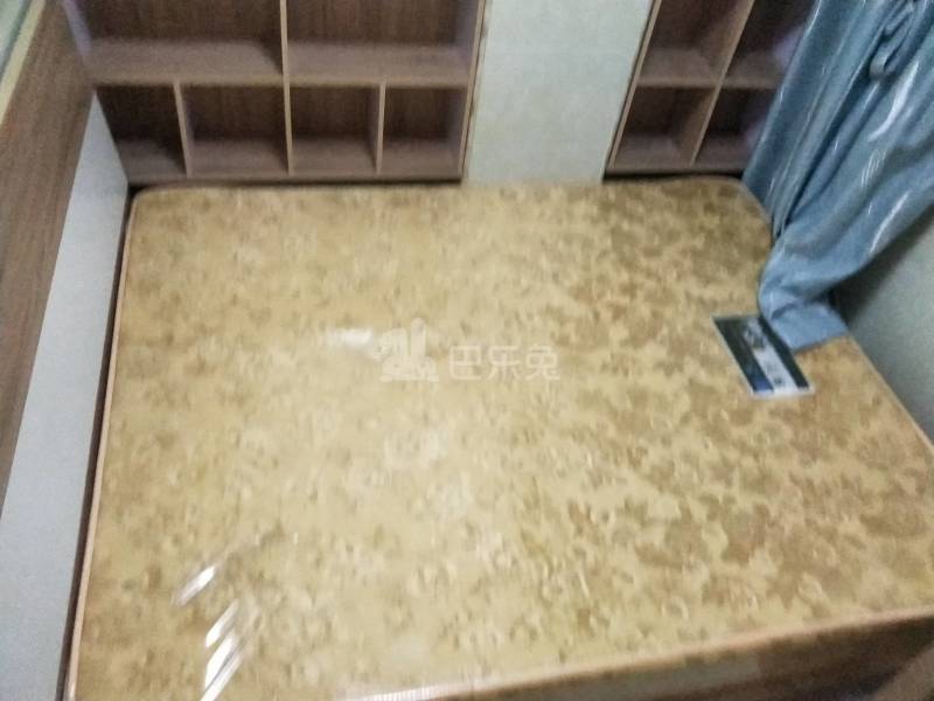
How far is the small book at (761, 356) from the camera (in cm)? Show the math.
Opposite edges: (714, 318), (810, 390)
Real span ≈ 29.8 cm
Span in pixels = sqrt((810 - 714)^2 + (390 - 318)^2) = 120 px
Focal length ≈ 860 px
Distance = focal length * real span / span in pixels = 860 * 29.8 / 120 = 213.6 cm
